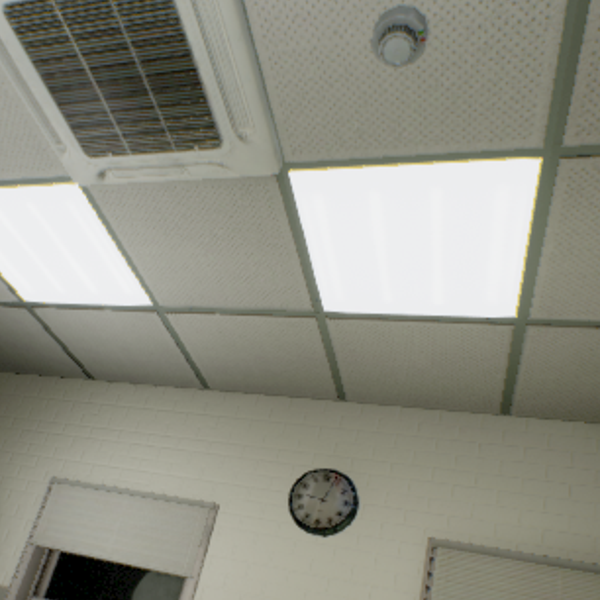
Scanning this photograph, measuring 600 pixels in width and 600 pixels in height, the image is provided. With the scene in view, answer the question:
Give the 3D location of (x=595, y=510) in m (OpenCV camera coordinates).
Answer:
(1.64, 1.20, 3.57)

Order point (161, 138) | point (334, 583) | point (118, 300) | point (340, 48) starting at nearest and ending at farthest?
point (340, 48), point (161, 138), point (334, 583), point (118, 300)

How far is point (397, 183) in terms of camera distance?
2.72 metres

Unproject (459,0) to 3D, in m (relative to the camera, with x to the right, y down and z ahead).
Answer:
(0.45, -0.85, 2.15)

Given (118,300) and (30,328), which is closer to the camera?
(118,300)

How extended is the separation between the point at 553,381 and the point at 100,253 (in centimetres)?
258

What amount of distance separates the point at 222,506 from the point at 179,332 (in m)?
1.19

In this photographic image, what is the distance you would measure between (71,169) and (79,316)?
141cm

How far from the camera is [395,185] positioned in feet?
8.97

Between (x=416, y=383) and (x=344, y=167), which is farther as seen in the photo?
(x=416, y=383)

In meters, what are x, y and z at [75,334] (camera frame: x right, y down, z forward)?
(-1.57, 0.24, 4.26)

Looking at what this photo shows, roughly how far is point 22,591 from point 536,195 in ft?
12.6

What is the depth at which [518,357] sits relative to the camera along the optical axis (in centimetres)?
352

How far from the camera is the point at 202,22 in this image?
2246mm

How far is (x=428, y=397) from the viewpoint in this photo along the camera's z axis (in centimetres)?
401

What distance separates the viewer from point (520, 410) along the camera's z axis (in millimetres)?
3923

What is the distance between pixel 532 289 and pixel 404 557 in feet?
5.45

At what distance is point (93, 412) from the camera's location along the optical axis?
183 inches

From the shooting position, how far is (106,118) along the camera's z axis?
8.61ft

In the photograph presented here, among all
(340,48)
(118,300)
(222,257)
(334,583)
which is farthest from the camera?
(118,300)

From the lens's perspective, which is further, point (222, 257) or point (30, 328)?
point (30, 328)

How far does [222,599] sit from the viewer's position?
11.7ft

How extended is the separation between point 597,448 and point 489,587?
42.0 inches
